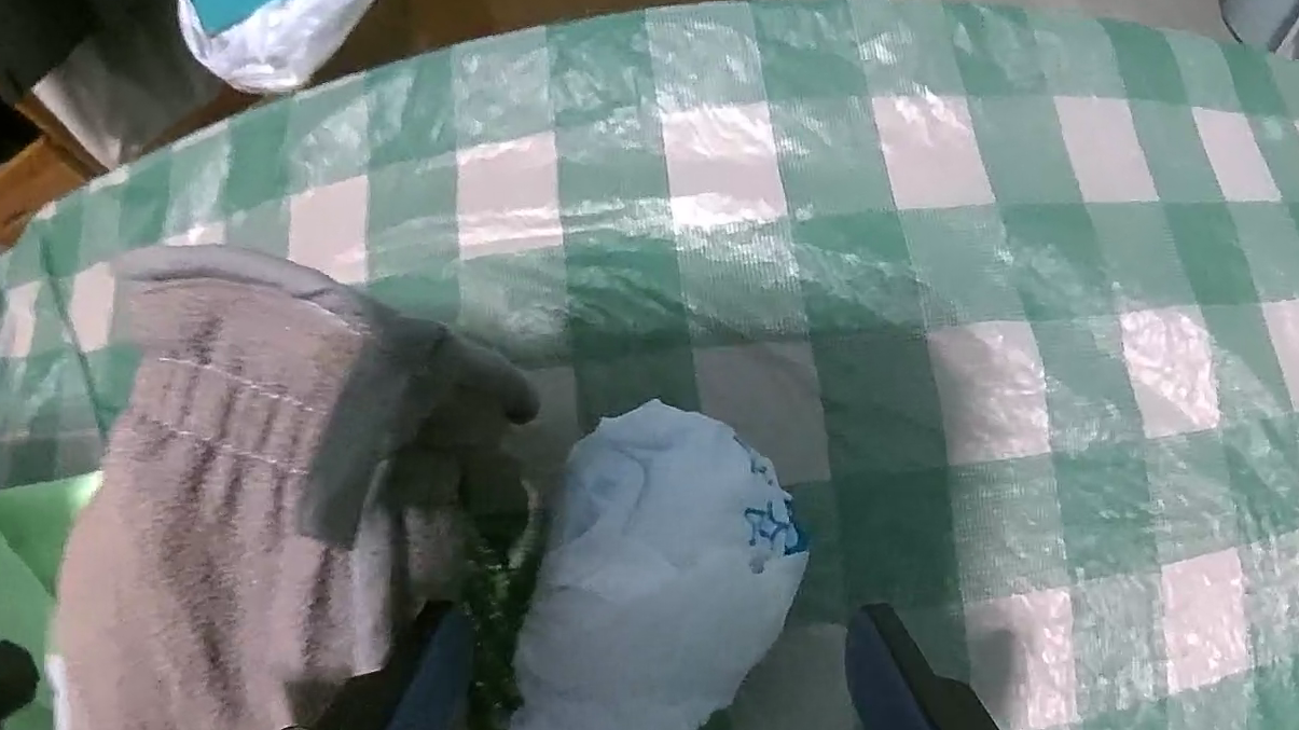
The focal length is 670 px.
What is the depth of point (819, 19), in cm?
16.2
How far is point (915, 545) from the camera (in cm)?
15.1
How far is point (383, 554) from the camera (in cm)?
10.7
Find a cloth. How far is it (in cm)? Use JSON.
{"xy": [1056, 311], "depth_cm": 15.2}
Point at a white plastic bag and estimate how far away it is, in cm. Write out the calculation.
Location: (673, 568)
Opposite edges: (532, 603), (754, 664)
Apparent size = sqrt((754 - 532)**2 + (664 - 603)**2) = 230 px
Actual size ~ 4.4 cm
Distance = focal length * actual size / apparent size = 670 * 4.4 / 230 = 12.8 cm
